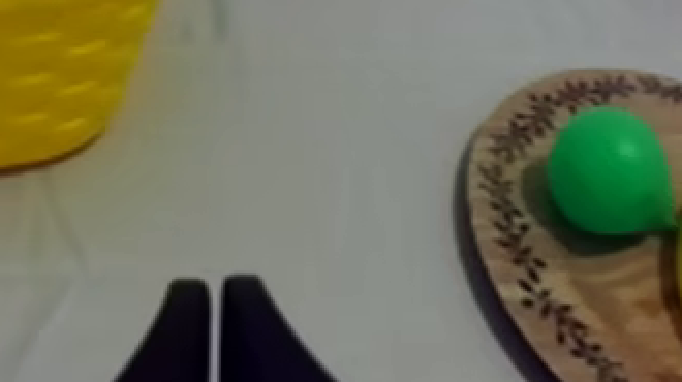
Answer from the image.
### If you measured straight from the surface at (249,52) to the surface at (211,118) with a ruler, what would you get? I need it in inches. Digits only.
3.0

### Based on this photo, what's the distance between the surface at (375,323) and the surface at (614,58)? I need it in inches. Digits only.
13.3

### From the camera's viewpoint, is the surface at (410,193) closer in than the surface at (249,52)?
yes

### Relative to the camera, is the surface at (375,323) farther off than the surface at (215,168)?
no

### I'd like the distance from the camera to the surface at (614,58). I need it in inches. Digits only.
23.1

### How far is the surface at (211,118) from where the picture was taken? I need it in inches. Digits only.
17.9

